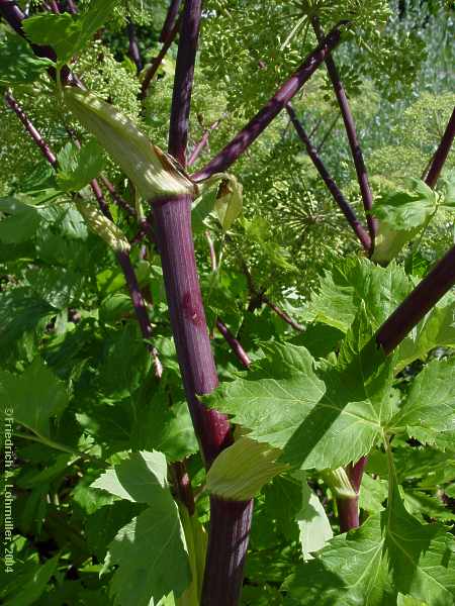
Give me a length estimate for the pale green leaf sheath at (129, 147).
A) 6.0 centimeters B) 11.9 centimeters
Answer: B)
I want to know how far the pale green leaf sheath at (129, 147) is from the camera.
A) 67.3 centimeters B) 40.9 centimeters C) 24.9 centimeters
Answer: A)
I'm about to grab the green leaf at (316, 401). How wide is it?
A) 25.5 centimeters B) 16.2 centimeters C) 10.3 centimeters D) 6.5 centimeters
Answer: C)
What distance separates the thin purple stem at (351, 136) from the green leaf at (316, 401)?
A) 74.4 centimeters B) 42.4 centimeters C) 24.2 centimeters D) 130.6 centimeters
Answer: B)
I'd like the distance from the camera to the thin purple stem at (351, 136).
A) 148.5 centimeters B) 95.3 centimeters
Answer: B)
